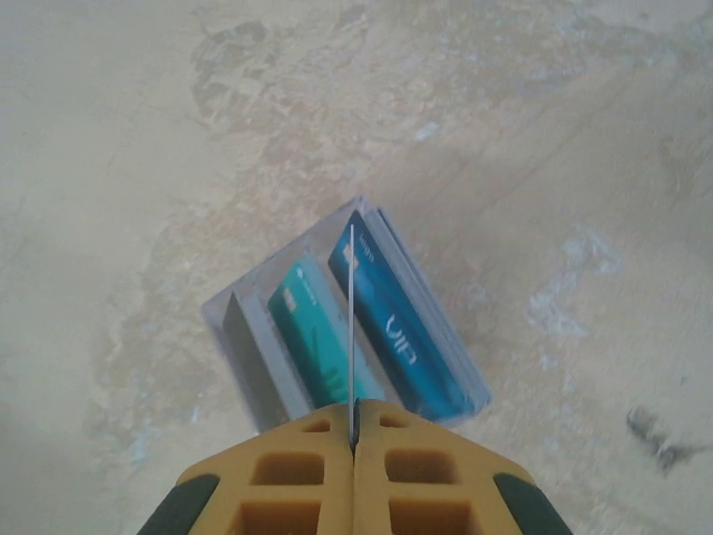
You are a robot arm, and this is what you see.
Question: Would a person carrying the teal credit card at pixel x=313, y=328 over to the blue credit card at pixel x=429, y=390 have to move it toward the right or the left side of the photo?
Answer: Right.

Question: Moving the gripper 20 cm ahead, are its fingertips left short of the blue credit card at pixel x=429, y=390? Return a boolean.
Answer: False

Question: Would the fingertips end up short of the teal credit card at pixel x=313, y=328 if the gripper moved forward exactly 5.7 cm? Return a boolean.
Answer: True

